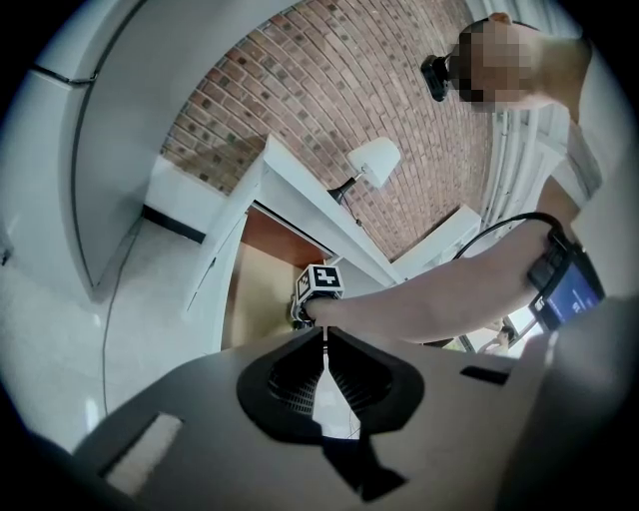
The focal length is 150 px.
white lamp pixel: (374, 161)
